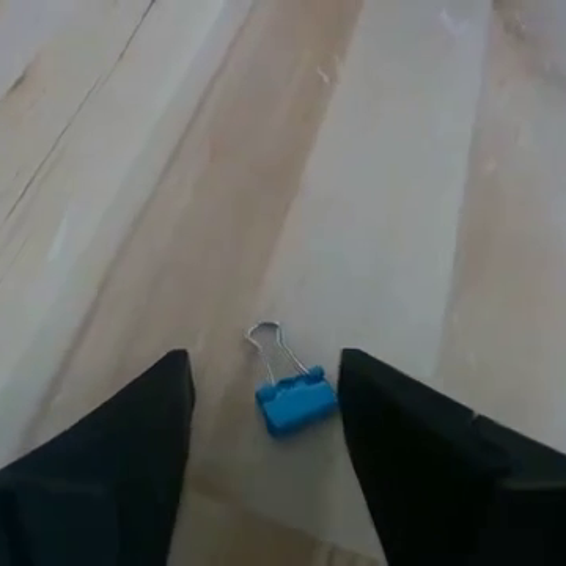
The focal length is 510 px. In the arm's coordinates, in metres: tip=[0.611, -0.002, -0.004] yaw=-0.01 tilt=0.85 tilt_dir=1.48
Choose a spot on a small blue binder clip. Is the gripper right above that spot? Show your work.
Small blue binder clip: at (294, 404)
Going straight down, the gripper lands at: (267, 376)
Offset right in the image ≈ 0.002 m
Offset up in the image ≈ -0.009 m
Image right, in the arm's axes = (cos(yaw), sin(yaw)) = (cos(-0.01), sin(-0.01)) = (1.000, -0.010)
Image up, in the arm's axes = (-sin(yaw), cos(yaw)) = (0.010, 1.000)
Move = offset right · image right + offset up · image up = 0.002 · (1.000, -0.010) + (-0.009) · (0.010, 1.000) = (0.002, -0.009) m
Target = tip + move = (0.611, -0.002) + (0.002, -0.009) = (0.613, -0.011) m
Length of the move = √(0.002² + (-0.009)²) = 0.009 m
Lined up (within 0.02 m)? 0.009 < 0.02, so yes
